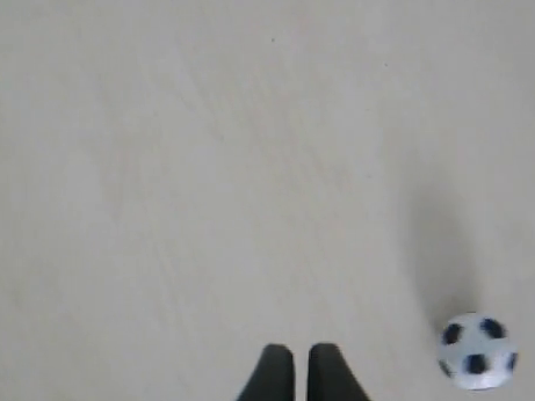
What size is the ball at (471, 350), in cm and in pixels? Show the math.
Physical size ≈ 3.7 cm
Edge pixels: (437, 347), (517, 356)
Apparent size = √((517 − 437)² + (356 − 347)²) = 81 px
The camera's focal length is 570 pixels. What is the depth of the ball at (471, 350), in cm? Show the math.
Depth = focal length × physical size ÷ apparent size = 570 × 3.7 ÷ 81 = 26.0 cm
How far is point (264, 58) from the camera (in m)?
0.272
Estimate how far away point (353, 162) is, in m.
0.278
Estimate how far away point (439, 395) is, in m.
0.286
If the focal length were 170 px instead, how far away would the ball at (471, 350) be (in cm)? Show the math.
Depth = focal length × physical size ÷ apparent size = 170 × 3.7 ÷ 81 = 7.8 cm
